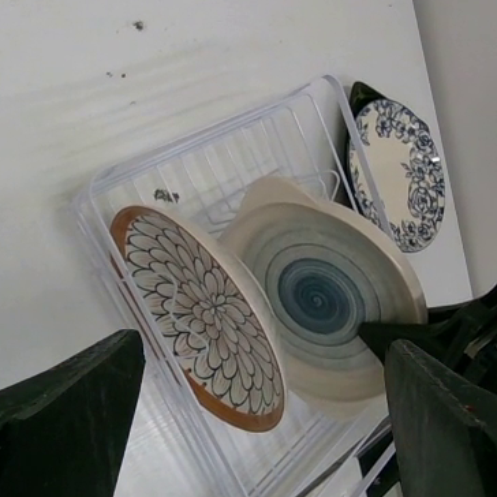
1. Give the pixel coordinates of the brown-and-white radial-patterned plate. Answer "not visible" if you can't see it.
x=204, y=318
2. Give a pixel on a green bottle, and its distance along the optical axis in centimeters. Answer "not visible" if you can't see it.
not visible
